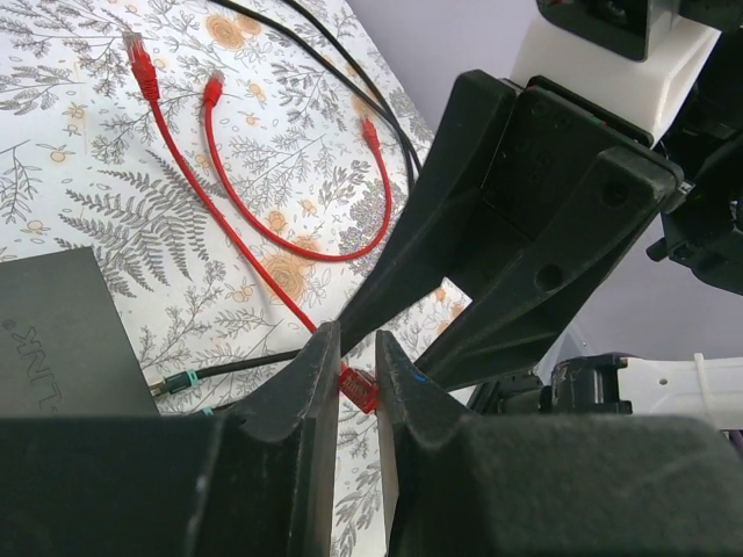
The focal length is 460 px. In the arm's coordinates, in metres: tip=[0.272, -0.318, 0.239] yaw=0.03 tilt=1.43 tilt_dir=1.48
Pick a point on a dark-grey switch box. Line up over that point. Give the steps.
Dark-grey switch box: pixel (67, 360)
Going straight down, the gripper lands at: (146, 433)
Error right in the image ≈ -0.059 m
Error up in the image ≈ 0.029 m
Image right, in the arm's axes = (cos(yaw), sin(yaw)) = (cos(0.03), sin(0.03)) = (1.000, 0.030)
Image up, in the arm's axes = (-sin(yaw), cos(yaw)) = (-0.030, 1.000)
Move = error right × image right + error up × image up = -0.059 × (1.000, 0.030) + 0.029 × (-0.030, 1.000) = (-0.060, 0.027) m
Goal = tip + move = (0.272, -0.318) + (-0.060, 0.027) = (0.212, -0.291) m
Distance to move = √((-0.060)² + 0.027²) = 0.066 m
Already lined up (within 0.02 m)? 0.066 ≥ 0.02, so no
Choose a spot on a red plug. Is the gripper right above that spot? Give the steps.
Red plug: pixel (145, 74)
Going straight down, the gripper lands at: (146, 433)
Error right in the image ≈ -0.072 m
Error up in the image ≈ 0.253 m
Image right, in the arm's axes = (cos(yaw), sin(yaw)) = (cos(0.03), sin(0.03)) = (1.000, 0.030)
Image up, in the arm's axes = (-sin(yaw), cos(yaw)) = (-0.030, 1.000)
Move = error right × image right + error up × image up = -0.072 × (1.000, 0.030) + 0.253 × (-0.030, 1.000) = (-0.080, 0.251) m
Goal = tip + move = (0.272, -0.318) + (-0.080, 0.251) = (0.192, -0.067) m
Distance to move = √((-0.080)² + 0.251²) = 0.263 m
Lined up (within 0.02 m)? 0.263 ≥ 0.02, so no
